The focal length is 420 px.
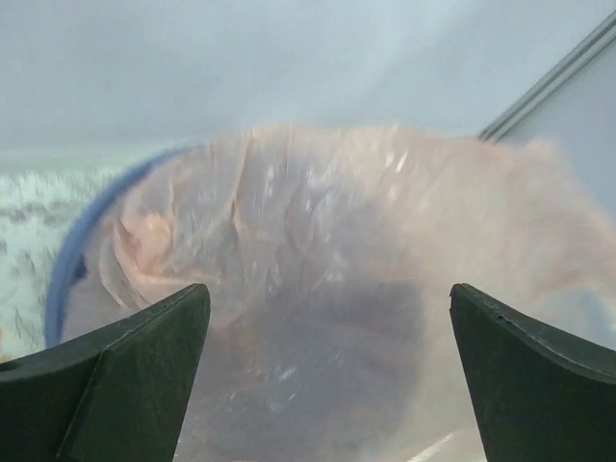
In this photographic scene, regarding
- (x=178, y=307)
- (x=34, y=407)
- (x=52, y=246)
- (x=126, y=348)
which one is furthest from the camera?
(x=52, y=246)

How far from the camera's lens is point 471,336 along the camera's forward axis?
0.124m

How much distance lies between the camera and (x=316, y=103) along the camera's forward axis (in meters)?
0.628

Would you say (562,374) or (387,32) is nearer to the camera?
(562,374)

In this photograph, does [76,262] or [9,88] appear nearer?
[76,262]

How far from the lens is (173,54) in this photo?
47.1 centimetres

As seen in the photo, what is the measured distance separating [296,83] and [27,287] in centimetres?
41.0

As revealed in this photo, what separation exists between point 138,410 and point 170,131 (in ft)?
1.802

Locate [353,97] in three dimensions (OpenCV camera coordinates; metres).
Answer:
(0.072, -0.207, 0.640)

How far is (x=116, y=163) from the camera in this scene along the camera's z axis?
58.1 cm

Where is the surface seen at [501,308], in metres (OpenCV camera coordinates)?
(0.054, 0.021, 0.110)

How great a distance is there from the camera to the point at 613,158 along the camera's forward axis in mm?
670

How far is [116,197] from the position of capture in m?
0.269

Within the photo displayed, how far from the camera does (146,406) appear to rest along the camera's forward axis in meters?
0.102

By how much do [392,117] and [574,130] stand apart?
0.339 m

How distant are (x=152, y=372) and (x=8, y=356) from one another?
1.479 feet

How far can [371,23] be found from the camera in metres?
0.509
